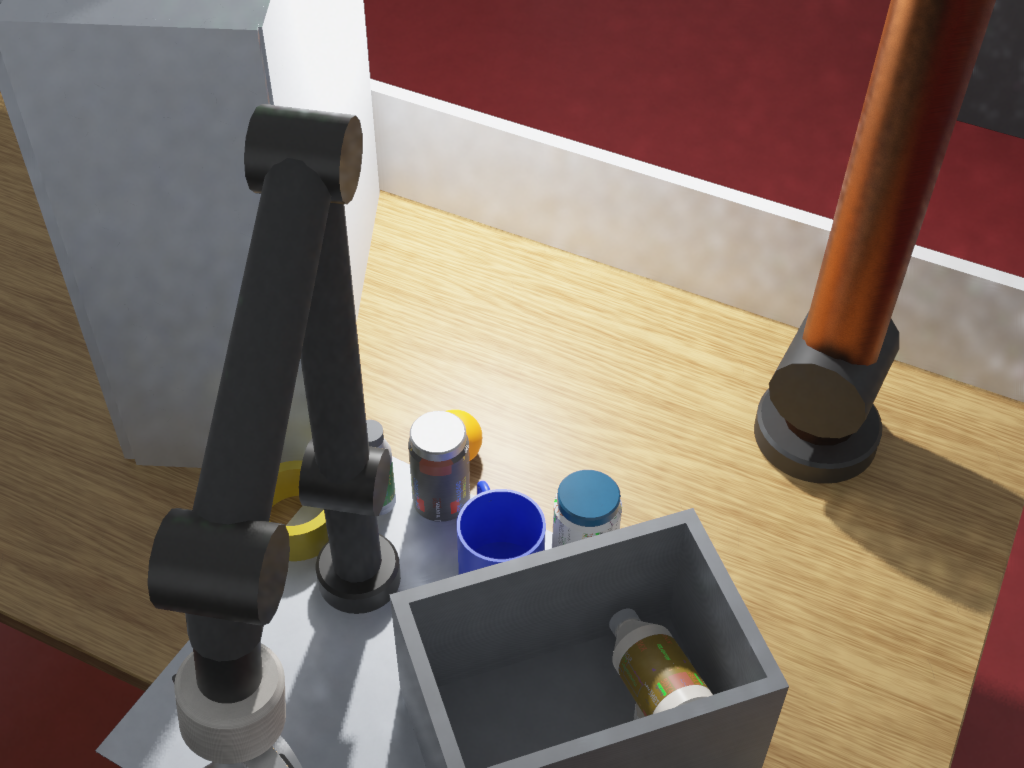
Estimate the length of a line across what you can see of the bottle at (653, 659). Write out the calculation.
Physical span ≈ 6.1 cm
Edge pixels: (623, 680), (677, 644)
Span in the image = √((677 − 623)² + (680 − 644)²) = 65 px
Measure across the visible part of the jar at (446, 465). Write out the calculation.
Physical span ≈ 6.2 cm
Edge pixels: (410, 467), (469, 465)
Span in the image = √((469 − 410)² + (467 − 465)²) = 59 px
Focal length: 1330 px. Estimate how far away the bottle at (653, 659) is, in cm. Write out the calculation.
Distance = focal length × physical span ÷ span in the image = 1330 × 6.1 ÷ 65 = 124.8 cm
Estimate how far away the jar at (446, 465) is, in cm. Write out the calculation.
Distance = focal length × physical span ÷ span in the image = 1330 × 6.2 ÷ 59 = 139.8 cm
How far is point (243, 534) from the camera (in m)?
0.846
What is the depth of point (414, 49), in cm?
317.5
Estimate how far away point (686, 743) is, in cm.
116.3
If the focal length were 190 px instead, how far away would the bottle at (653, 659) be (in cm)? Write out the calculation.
Distance = focal length × physical span ÷ span in the image = 190 × 6.1 ÷ 65 = 17.8 cm
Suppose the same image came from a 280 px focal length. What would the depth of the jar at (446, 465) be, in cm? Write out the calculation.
Distance = focal length × physical span ÷ span in the image = 280 × 6.2 ÷ 59 = 29.4 cm
